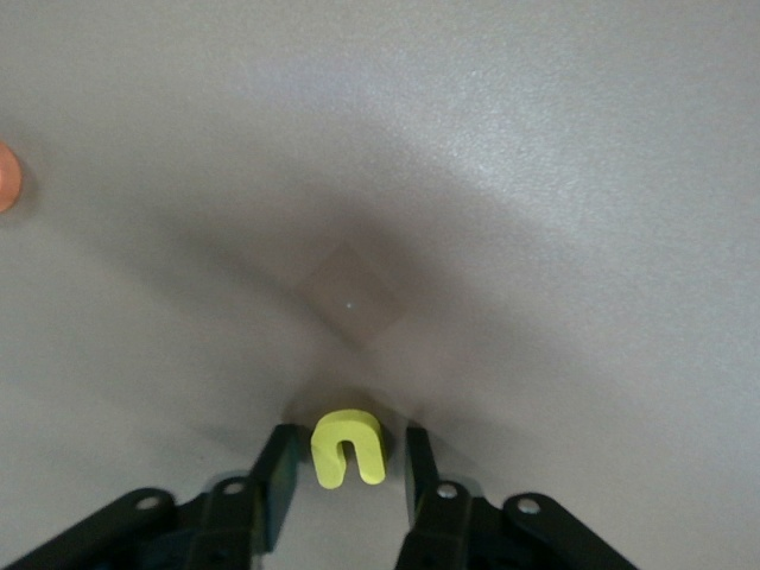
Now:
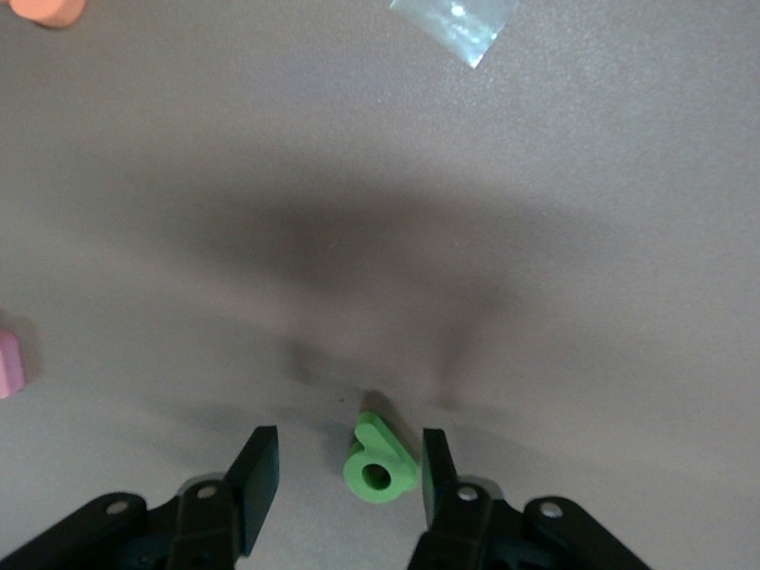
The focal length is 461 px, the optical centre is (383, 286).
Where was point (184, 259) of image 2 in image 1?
[57, 437]
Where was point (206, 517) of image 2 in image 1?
on the gripper
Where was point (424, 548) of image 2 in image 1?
on the gripper
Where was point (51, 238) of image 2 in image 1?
out of view
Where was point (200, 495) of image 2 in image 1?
on the gripper
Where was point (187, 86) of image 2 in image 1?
[96, 293]
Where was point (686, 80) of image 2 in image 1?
[534, 411]
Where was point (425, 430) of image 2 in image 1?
on the gripper
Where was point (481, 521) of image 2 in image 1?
on the gripper
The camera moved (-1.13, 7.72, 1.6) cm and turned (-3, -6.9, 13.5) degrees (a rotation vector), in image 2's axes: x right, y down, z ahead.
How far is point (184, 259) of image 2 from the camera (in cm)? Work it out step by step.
In image 1: (57, 437)
Lens distortion: small
Without the rotation = (57, 437) rotated by (3, 6.9, -13.5) degrees = (175, 461)
Shift in y = 461 - 259 = 202 px
Pixels from centre = 461 - 286 = 175 px
Depth = (focal length × move down - pixels from centre × move ahead) / shift = (461 × 7.72 - 175 × 1.6) / 202 = (3558.92 - 280) / 202 = 3278.92 / 202 = 16.2 cm
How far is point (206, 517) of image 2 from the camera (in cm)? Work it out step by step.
In image 1: it moves with the camera, so can't triangulate
Depth ≈ 10.6 cm
